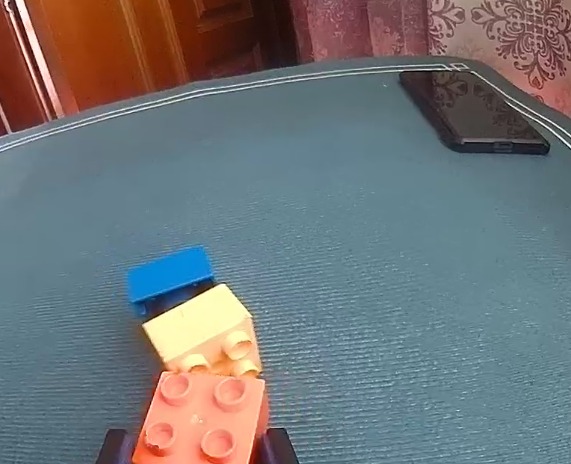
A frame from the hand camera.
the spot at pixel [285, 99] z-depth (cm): 39.1
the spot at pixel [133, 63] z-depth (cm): 61.0
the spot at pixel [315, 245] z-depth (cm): 21.9
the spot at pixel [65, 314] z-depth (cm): 19.7
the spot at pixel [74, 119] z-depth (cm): 44.6
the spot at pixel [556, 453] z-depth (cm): 12.1
